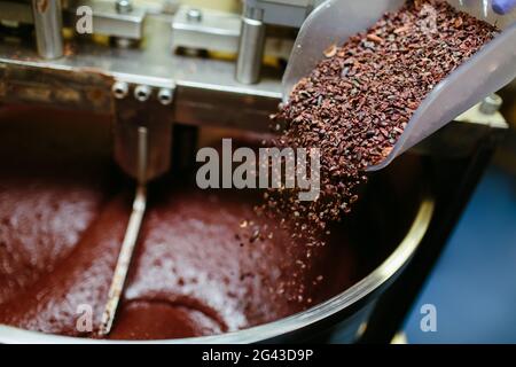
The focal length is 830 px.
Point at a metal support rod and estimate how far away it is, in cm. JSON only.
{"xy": [129, 235], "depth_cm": 81.0}
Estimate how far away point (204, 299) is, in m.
0.79
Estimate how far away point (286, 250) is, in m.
0.82
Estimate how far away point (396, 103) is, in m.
0.66
